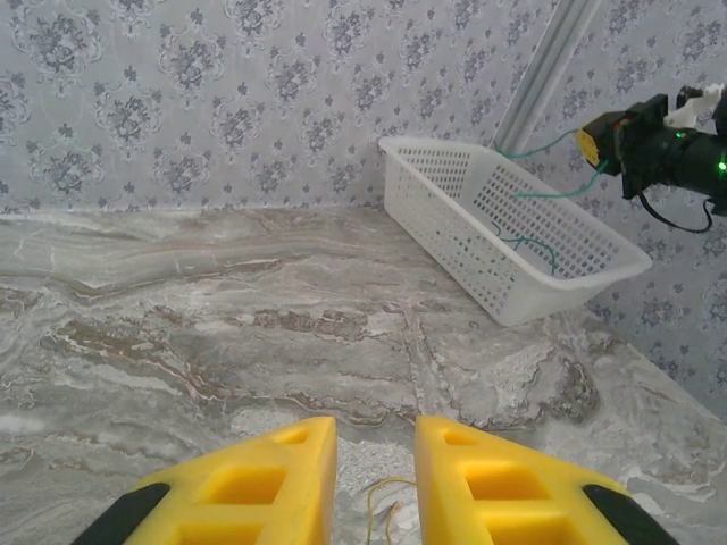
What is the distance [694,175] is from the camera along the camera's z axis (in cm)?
43.1

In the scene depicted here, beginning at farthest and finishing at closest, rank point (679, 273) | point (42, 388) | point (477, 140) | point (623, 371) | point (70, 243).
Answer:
1. point (477, 140)
2. point (679, 273)
3. point (623, 371)
4. point (70, 243)
5. point (42, 388)

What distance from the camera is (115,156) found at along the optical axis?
1.578 ft

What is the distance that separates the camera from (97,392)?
0.322 meters

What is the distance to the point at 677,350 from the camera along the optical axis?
62.9cm

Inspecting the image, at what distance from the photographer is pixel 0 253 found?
1.297 ft

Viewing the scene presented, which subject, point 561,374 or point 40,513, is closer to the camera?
point 40,513

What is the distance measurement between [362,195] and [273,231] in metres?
0.204

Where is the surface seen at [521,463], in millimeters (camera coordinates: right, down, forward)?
(24, 30, 70)

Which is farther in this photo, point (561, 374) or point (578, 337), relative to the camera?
point (578, 337)

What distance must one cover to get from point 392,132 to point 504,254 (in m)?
0.287

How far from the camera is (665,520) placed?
1.277ft

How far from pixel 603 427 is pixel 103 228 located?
1.848 ft

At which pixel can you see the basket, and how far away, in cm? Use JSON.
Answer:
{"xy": [534, 244], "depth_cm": 71.1}

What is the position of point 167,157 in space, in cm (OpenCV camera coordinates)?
(-23.3, -13.4, 51.2)

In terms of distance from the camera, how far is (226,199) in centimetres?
58.8

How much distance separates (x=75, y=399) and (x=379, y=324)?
11.00 inches

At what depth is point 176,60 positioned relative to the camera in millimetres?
454
